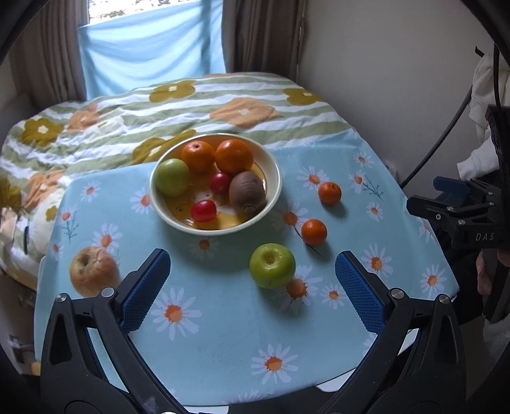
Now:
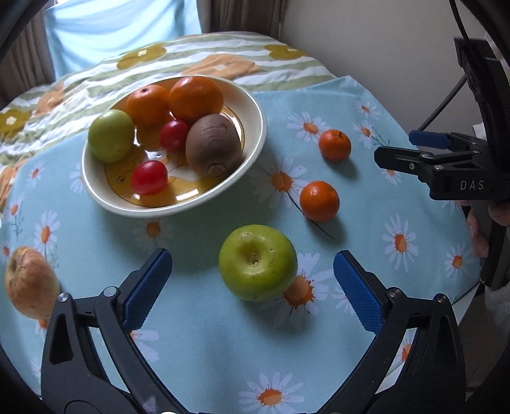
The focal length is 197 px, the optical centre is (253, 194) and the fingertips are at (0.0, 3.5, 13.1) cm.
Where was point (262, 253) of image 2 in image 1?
[275, 258]
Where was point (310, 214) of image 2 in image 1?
[308, 240]
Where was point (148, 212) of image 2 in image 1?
[204, 232]
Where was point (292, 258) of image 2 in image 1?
[292, 262]
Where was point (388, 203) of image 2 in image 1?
[369, 234]
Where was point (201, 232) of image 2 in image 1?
[237, 248]
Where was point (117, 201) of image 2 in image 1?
[180, 223]
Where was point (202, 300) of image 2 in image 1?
[233, 290]
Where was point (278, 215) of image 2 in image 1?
[287, 240]
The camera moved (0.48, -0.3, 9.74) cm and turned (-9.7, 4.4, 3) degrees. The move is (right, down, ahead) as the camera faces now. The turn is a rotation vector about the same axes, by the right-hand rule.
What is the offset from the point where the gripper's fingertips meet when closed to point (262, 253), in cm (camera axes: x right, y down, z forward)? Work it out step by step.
Match in image 1: (275, 258)
Lens distortion: small
With the camera's turn undone = (275, 258) rotated by (9.7, -4.4, -3) degrees = (262, 222)
Shift in y = 222 - 253 = -31 px
Pixels from centre = 222 - 194 = 28 px
Depth = (focal length * move down - pixels from centre * move ahead) / shift = (197 * (-0.3) - 28 * 9.74) / (-31) = (-59.1 - 272.72) / (-31) = -331.82 / (-31) = 10.7 cm
Right of the camera = (x - centre x) * depth / focal length = (262 - 253) * 10.7 / 197 = 0.5 cm
Down from the camera = (y - centre y) * depth / focal length = (253 - 194) * 10.7 / 197 = 3.2 cm
From the fingertips = (right, down, depth) - fingertips = (0.5, 3.2, 10.7) - (0.0, 3.5, 13.1) = (0.5, -0.3, -2.4) cm
Between the fingers? yes
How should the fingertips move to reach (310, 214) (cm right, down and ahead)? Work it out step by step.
Match in image 1: (308, 240)
Lens distortion: too large to triangulate
Depth by eye: about 15.9 cm
Right of the camera: about 4.8 cm
Down from the camera: about 1.7 cm
From the fingertips = (right, down, depth) - fingertips = (4.8, 1.7, 15.9) - (0.0, 3.5, 13.1) = (4.8, -1.8, 2.8) cm
Between the fingers? no
